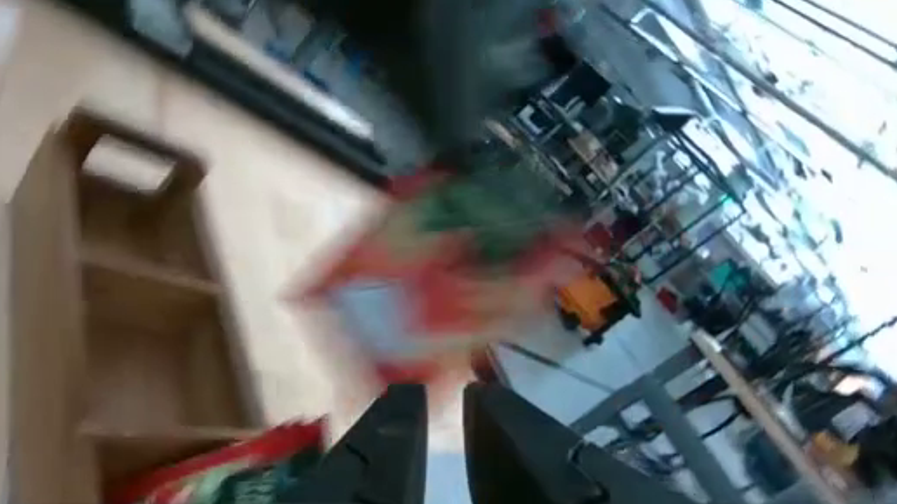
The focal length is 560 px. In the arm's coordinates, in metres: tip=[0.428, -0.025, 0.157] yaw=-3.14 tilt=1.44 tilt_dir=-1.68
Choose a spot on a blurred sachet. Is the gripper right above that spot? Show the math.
Blurred sachet: pixel (438, 278)
Spot straight below the gripper: below the picture
Offset right in the picture ≈ 0.011 m
Offset up in the picture ≈ 0.071 m
Picture right, in the arm's axes = (cos(yaw), sin(yaw)) = (cos(-3.14), sin(-3.14)) = (-1.000, -0.002)
Picture up, in the arm's axes = (-sin(yaw), cos(yaw)) = (0.002, -1.000)
Move = offset right * picture right + offset up * picture up = 0.011 * (-1.000, -0.002) + 0.071 * (0.002, -1.000) = (-0.011, -0.071) m
Goal = tip + move = (0.428, -0.025) + (-0.011, -0.071) = (0.417, -0.096) m
Length of the move = sqrt((-0.011)^2 + (-0.071)^2) = 0.072 m
Lined up (within 0.02 m)? 0.072 >= 0.02, so no
